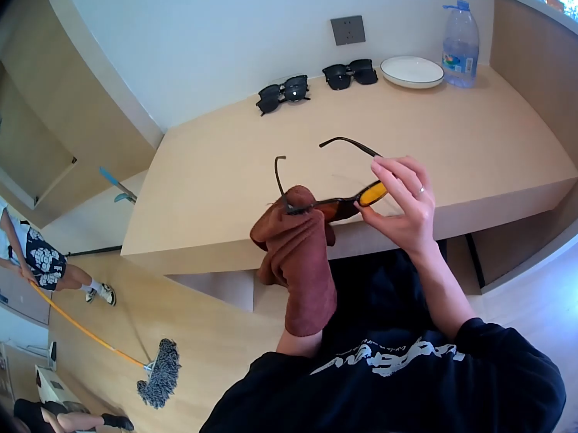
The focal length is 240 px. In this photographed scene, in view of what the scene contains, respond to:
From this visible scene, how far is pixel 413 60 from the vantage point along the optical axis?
46.2 cm

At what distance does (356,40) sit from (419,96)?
230 millimetres

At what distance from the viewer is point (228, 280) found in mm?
940

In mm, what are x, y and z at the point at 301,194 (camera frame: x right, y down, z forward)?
(14, -25, 270)

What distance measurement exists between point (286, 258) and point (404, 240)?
0.153m

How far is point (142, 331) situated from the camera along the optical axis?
1.146 m

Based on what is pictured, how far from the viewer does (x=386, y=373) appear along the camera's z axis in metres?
0.232

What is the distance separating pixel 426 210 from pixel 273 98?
1.586 feet

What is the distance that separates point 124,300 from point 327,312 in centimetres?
133.8

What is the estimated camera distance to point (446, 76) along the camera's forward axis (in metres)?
0.421

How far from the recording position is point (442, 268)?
293mm

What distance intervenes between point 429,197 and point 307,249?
0.161m

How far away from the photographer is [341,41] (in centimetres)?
49.7

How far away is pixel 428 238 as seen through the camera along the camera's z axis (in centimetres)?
27.4

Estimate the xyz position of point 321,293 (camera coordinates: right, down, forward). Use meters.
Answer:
(0.044, 0.107, 0.316)

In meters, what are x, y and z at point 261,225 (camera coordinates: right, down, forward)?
(-0.035, 0.012, 0.305)

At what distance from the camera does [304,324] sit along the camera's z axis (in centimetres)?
32.1
